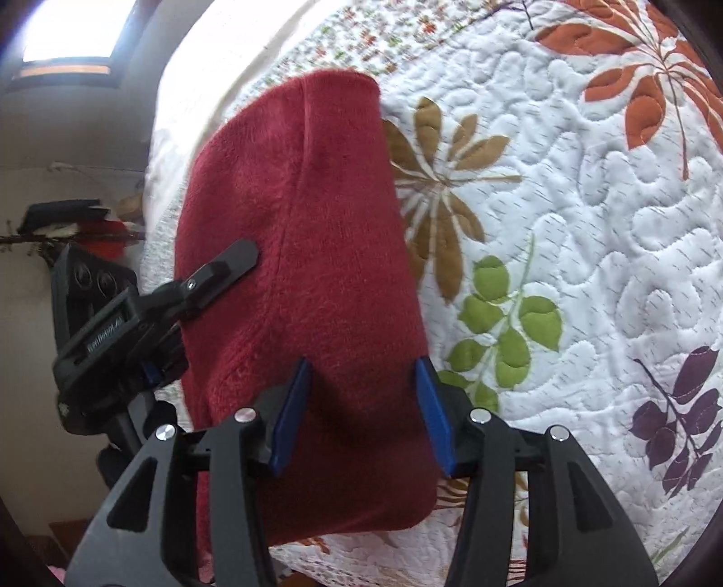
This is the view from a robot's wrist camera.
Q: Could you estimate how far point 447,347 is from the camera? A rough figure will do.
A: ~14 cm.
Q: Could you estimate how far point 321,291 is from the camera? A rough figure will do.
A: ~12 cm.
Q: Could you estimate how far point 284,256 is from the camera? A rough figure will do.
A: ~12 cm.
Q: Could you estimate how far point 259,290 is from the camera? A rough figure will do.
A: ~13 cm.
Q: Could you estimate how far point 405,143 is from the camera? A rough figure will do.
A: ~16 cm.
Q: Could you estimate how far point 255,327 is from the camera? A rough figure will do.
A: ~12 cm.
